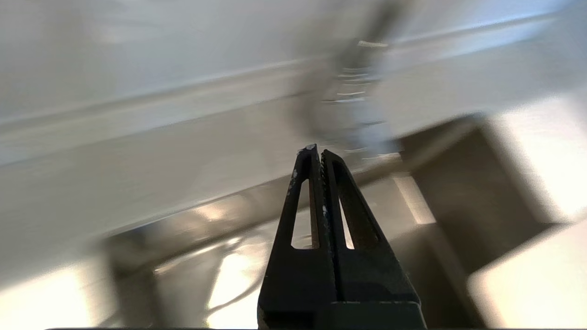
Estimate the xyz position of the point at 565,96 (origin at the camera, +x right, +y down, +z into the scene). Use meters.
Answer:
(0.435, -0.109, 0.477)

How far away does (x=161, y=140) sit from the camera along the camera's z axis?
329 mm

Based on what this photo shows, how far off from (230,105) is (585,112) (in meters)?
0.542

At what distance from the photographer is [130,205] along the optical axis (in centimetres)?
29.7

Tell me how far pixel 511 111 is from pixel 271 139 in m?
0.408

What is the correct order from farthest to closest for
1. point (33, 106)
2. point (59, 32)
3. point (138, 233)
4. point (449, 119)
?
point (449, 119) > point (138, 233) > point (33, 106) > point (59, 32)

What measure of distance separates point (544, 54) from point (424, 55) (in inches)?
7.96

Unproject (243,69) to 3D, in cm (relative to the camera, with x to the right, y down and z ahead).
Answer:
(-5.4, -10.2, 32.1)

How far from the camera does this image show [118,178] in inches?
11.98

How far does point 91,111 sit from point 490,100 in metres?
0.552

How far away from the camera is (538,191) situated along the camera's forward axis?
437 mm

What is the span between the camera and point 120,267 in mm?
281

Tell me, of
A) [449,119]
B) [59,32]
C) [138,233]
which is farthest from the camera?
[449,119]

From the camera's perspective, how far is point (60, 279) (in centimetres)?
25.8

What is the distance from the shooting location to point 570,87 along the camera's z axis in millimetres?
470

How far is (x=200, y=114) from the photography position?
346mm

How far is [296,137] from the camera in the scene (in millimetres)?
366

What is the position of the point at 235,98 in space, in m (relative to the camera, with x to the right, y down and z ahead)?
(-0.068, -0.077, 0.351)

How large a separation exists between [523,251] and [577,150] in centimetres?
24.4

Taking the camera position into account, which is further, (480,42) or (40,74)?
(480,42)

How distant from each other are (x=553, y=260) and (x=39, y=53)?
1.851 ft

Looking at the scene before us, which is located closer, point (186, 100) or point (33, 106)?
point (33, 106)

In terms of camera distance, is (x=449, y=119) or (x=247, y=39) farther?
(x=449, y=119)
